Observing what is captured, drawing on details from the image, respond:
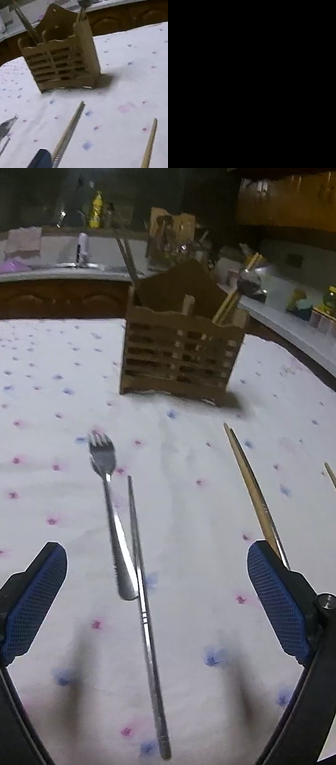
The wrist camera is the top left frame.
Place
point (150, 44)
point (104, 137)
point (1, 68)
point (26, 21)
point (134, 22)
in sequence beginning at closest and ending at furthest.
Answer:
point (104, 137), point (26, 21), point (150, 44), point (1, 68), point (134, 22)

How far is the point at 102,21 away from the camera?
1.365 meters

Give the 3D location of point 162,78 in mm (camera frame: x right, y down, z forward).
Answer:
(150, -12, 355)

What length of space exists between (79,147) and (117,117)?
7.9 cm

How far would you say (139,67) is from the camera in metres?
0.420

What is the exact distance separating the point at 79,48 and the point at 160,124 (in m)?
0.205

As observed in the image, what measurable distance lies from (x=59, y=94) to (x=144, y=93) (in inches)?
7.34

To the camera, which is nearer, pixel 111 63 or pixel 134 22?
pixel 111 63

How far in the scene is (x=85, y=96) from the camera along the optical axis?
0.387 m

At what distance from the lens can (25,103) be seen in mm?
440

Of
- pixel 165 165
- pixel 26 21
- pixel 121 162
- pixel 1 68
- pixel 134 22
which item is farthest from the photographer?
pixel 134 22

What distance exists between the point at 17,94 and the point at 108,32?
1.043m

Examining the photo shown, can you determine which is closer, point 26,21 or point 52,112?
point 52,112

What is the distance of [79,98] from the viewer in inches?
15.20

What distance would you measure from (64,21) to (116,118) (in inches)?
9.68

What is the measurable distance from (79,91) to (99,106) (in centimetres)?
7.7

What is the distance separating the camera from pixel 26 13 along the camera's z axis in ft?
6.724

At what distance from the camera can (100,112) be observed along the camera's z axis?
327mm

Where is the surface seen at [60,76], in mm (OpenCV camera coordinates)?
(-51, -17, 420)

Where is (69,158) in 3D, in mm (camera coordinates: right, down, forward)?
(-22, 103, 257)

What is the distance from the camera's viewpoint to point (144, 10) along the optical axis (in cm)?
124.9

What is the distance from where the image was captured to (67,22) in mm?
414
